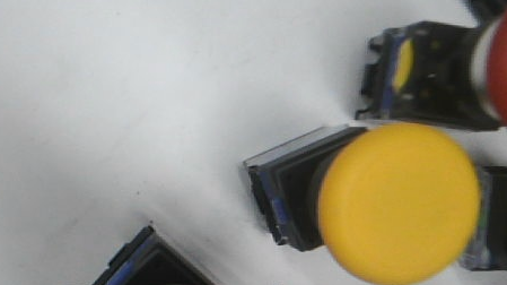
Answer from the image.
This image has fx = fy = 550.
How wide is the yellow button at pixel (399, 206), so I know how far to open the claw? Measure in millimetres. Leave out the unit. 37
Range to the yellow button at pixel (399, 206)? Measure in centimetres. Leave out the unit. 12.6
